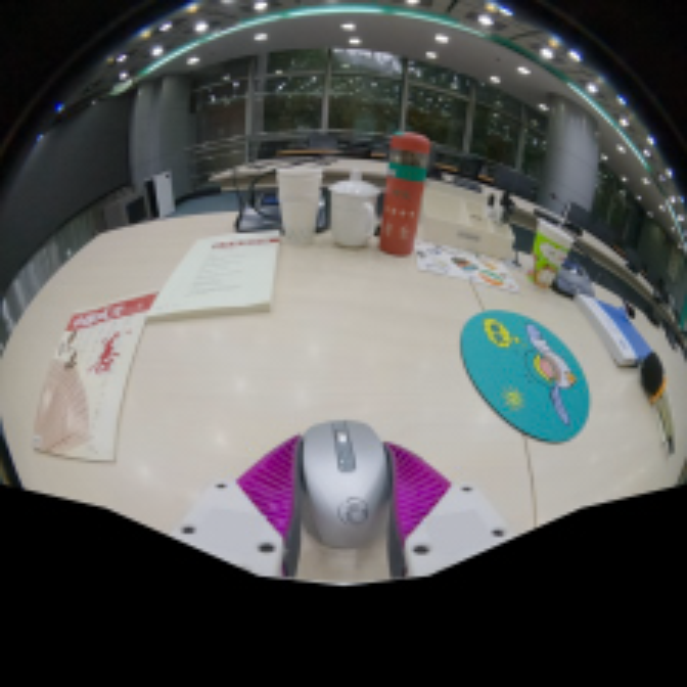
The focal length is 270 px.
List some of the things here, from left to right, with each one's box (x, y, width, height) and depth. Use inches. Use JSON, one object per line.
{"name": "white paper document", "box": [147, 230, 132, 89], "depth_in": 14.5}
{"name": "white lidded mug", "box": [276, 166, 46, 79], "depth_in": 15.1}
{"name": "white paper cup", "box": [279, 196, 40, 49], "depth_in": 16.6}
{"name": "white lidded mug", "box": [328, 169, 52, 79], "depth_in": 15.5}
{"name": "red thermos bottle", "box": [380, 132, 49, 123], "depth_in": 13.1}
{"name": "sticker sheet", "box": [414, 242, 104, 49], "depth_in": 18.1}
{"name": "beige box", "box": [420, 181, 95, 80], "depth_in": 20.2}
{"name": "round teal mouse pad", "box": [460, 310, 129, 132], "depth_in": 11.0}
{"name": "green and white cup", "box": [531, 221, 43, 67], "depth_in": 14.2}

